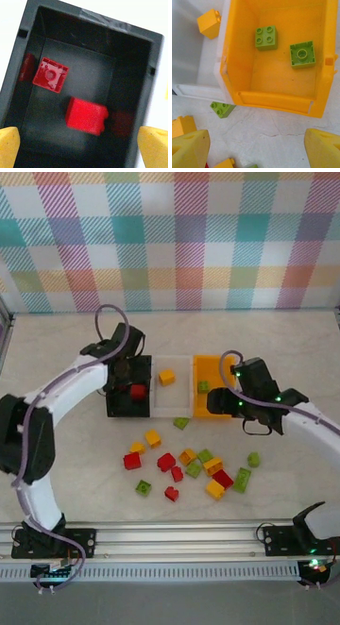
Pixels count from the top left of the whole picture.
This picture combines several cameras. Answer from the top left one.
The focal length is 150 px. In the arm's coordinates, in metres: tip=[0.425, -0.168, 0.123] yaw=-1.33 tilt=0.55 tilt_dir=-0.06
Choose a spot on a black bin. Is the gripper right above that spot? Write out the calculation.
Black bin: pixel (10, 90)
Spot straight below the gripper: (66, 115)
Error right in the image: about -0.048 m
Error up in the image: about 0.028 m
Image right, in the arm's axes = (cos(yaw), sin(yaw)) = (cos(-1.33), sin(-1.33)) = (0.238, -0.971)
Image up, in the arm's axes = (-sin(yaw), cos(yaw)) = (0.971, 0.238)
Move = error right * image right + error up * image up = -0.048 * (0.238, -0.971) + 0.028 * (0.971, 0.238) = (0.016, 0.053) m
Goal = tip + move = (0.425, -0.168) + (0.016, 0.053) = (0.441, -0.115) m
Distance to move = sqrt(0.016^2 + 0.053^2) = 0.055 m
Lined up (within 0.02 m)? 0.055 >= 0.02, so no
